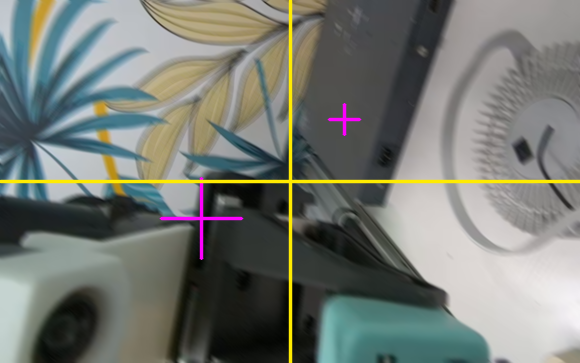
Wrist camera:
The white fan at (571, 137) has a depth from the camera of 9 inches.
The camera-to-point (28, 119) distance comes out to 25 inches.
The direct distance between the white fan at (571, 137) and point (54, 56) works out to 26 inches.
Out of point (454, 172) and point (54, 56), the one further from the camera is point (54, 56).
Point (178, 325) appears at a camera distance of 6 inches.
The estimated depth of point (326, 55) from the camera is 25 inches.
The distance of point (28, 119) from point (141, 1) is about 9 inches.
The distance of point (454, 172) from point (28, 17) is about 24 inches.
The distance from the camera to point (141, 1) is 23 inches.
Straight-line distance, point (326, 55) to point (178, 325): 22 inches.
